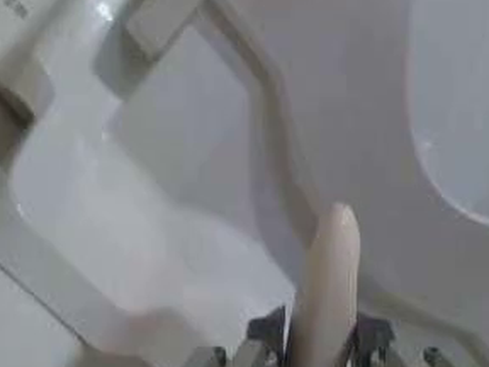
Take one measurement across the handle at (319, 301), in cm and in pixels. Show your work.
Real size ≈ 2.0 cm
Opposite edges: (295, 300), (358, 303)
Size in pixels = √((358 - 295)² + (303 - 300)²) = 63 px
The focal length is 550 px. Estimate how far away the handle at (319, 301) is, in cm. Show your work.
Distance = focal length · real size / size in pixels = 550 · 2.0 / 63 = 17.5 cm
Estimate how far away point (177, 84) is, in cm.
32.2
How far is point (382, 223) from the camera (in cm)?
36.2
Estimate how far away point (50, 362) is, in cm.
26.1
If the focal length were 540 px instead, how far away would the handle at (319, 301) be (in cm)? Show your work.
Distance = focal length · real size / size in pixels = 540 · 2.0 / 63 = 17.1 cm
